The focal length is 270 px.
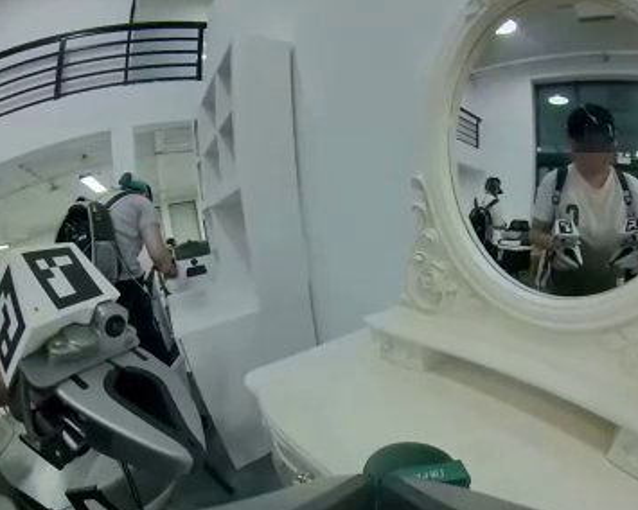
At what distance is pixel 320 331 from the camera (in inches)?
50.10

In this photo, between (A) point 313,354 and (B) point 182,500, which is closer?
(A) point 313,354

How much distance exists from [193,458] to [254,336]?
3.462ft

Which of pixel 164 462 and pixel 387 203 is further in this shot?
pixel 387 203

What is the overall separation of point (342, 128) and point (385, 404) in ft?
2.822

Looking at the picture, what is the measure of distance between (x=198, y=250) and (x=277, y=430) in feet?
6.959

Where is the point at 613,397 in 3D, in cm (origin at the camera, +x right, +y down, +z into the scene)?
(41.4, 16.9, 20.5)

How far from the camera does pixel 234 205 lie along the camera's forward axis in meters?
1.610

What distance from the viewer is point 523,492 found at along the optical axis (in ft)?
0.601

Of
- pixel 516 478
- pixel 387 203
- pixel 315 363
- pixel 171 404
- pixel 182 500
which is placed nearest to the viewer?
pixel 171 404

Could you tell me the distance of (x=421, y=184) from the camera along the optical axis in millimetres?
590

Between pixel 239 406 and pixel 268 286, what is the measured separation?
563 mm

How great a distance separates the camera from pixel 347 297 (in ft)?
3.374

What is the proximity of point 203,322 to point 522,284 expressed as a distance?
3.690 feet

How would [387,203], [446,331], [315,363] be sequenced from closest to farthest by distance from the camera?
[446,331] → [315,363] → [387,203]

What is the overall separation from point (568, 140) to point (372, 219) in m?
0.561

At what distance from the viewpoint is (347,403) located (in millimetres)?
452

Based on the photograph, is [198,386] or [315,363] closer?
[315,363]

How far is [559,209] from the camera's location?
37.3cm

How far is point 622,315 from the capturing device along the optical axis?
250mm

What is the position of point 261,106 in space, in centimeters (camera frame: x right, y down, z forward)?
(-24.2, -60.5, 113.4)

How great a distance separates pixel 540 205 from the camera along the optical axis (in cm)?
40.4

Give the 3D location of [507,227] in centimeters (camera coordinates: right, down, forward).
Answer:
(35.6, -7.5, 46.1)
